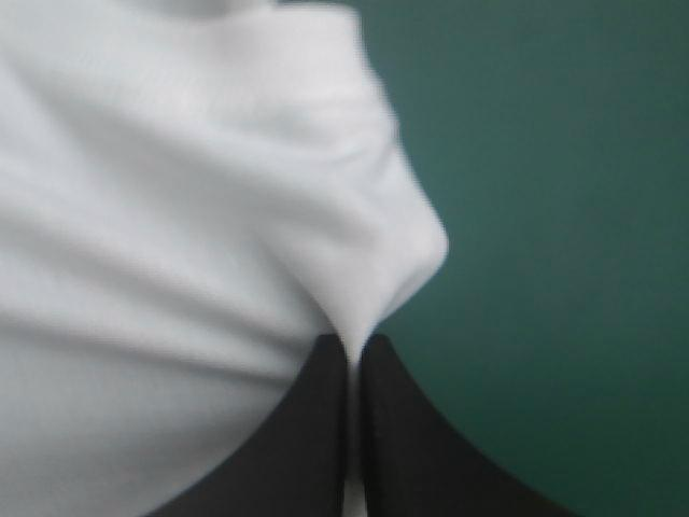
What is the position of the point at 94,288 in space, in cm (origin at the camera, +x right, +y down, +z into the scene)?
(-6.1, 1.3, 13.1)

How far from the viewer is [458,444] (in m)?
0.076

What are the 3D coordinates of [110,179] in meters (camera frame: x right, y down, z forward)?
(-0.059, -0.014, 0.136)

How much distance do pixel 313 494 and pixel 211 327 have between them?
0.257 feet

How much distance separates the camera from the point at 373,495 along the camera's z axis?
8.7 centimetres

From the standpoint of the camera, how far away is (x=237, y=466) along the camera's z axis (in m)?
0.070

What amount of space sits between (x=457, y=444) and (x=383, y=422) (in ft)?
0.038

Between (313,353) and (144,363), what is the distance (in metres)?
0.052

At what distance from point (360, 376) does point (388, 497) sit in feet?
0.138

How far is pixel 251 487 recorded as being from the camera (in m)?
0.065

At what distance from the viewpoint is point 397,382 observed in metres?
0.095

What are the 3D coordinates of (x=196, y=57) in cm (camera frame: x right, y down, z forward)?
(-3.9, -4.7, 14.2)

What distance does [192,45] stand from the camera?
14.2cm

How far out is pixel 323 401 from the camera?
3.49 inches

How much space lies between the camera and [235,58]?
0.143m

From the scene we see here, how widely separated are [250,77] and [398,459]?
106 millimetres

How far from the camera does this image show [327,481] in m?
0.067
